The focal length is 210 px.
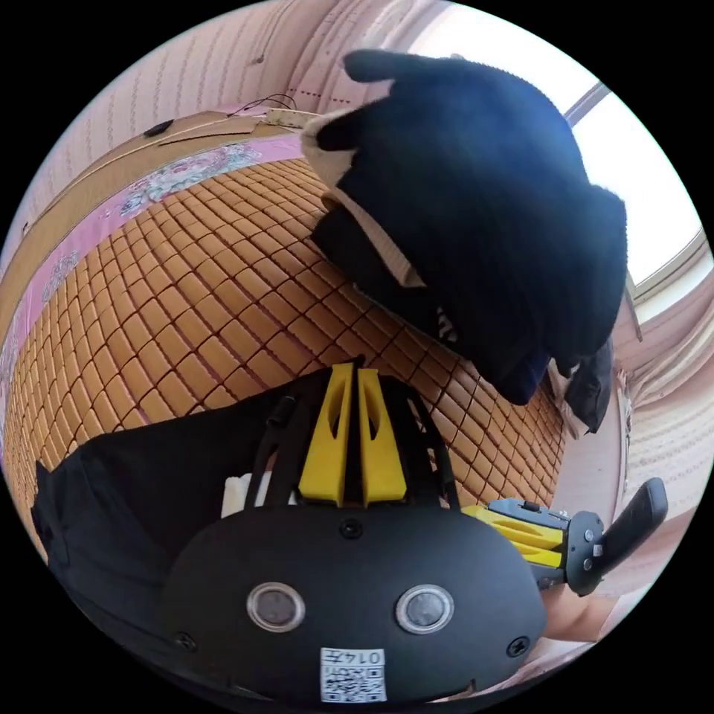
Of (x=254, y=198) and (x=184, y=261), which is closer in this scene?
(x=184, y=261)

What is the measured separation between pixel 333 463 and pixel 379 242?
0.155m

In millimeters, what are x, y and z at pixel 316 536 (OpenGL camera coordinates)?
(-11, -44, -43)

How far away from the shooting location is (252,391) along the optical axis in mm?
161

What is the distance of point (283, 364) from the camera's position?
0.174 metres

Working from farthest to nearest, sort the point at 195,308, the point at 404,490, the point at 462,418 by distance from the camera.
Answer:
the point at 462,418
the point at 195,308
the point at 404,490

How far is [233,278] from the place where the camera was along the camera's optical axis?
0.589 feet

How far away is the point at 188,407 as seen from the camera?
136 millimetres

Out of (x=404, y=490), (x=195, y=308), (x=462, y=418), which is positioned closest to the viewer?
(x=404, y=490)

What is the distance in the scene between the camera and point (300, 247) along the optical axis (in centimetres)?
21.8

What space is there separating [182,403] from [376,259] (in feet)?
0.688

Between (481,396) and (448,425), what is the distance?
72mm

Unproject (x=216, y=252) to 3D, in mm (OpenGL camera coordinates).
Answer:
(-160, 127, -181)

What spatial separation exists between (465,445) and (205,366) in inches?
10.67

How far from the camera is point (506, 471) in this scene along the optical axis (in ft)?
0.716

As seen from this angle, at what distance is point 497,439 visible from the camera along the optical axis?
0.227 meters

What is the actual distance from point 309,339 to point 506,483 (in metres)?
0.307

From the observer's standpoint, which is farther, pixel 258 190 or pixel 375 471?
pixel 258 190

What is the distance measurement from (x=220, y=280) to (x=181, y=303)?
0.151 feet

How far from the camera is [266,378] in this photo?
0.546 feet

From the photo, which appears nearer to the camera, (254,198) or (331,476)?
(331,476)

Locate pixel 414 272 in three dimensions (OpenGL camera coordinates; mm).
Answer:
(43, 72, -150)

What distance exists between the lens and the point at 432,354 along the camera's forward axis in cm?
23.0
